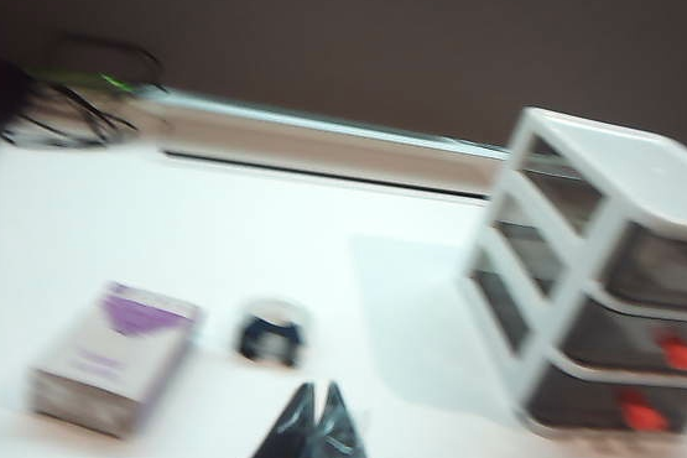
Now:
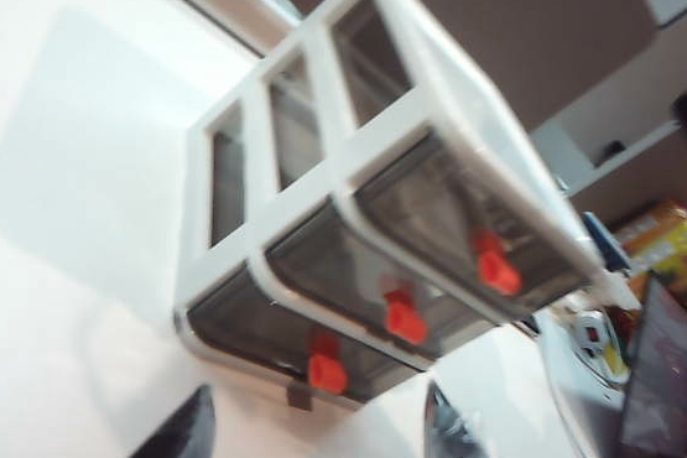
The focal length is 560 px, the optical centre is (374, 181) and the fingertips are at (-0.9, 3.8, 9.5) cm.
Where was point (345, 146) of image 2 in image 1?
[576, 253]
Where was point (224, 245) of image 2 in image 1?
[524, 351]
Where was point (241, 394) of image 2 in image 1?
[590, 457]
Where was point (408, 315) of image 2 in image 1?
out of view
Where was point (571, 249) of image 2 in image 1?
out of view
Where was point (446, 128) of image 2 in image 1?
[645, 218]
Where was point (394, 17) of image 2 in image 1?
[565, 149]
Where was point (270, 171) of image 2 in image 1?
[531, 287]
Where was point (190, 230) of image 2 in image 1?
[495, 349]
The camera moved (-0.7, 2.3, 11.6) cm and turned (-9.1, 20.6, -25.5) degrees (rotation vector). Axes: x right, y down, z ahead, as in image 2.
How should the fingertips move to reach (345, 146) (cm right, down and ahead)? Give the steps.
Same point in image 1: (576, 253)
Lens distortion: small
Corrected for the turn = (576, 253) rotated by (9.1, -20.6, 25.5) degrees = (343, 196)
Disparity in y = 196 - 146 = 50 px
Pixels from centre = 196 - 181 = 15 px
Depth = (focal length × move down - pixels from centre × move ahead) / disparity = (560 × 2.3 - 15 × 11.6) / 50 = (1288 - 174) / 50 = 1114 / 50 = 22.3 cm
Right of the camera = (x - centre x) × depth / focal length = (345 - 374) × 22.3 / 560 = -1.2 cm
Down from the camera = (y - centre y) × depth / focal length = (146 - 181) × 22.3 / 560 = -1.4 cm
From the fingertips = (right, down, depth) - fingertips = (-1.2, -1.4, 22.3) - (-0.9, 3.8, 9.5) = (-0.3, -5.2, 12.8) cm
If I closed now, would that point be between the fingertips? no
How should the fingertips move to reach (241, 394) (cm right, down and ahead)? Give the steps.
Same point in image 1: (590, 457)
Lens distortion: small
Corrected for the turn = (590, 457) rotated by (9.1, -20.6, 25.5) degrees = (272, 365)
Disparity in x = 272 - 241 = 31 px
Pixels from centre = 272 - 374 = -102 px
Depth = (focal length × move right - pixels from centre × move ahead) / disparity = (560 × (-0.7) - (-102) × 11.6) / 31 = (-392 - (-1183.2)) / 31 = 791.2 / 31 = 25.5 cm
Right of the camera = (x - centre x) × depth / focal length = (241 - 374) × 25.5 / 560 = -6.1 cm
Down from the camera = (y - centre y) × depth / focal length = (394 - 181) × 25.5 / 560 = 9.7 cm
From the fingertips = (right, down, depth) - fingertips = (-6.1, 9.7, 25.5) - (-0.9, 3.8, 9.5) = (-5.2, 5.9, 16.0) cm
If I closed now, would that point be between the fingertips? no
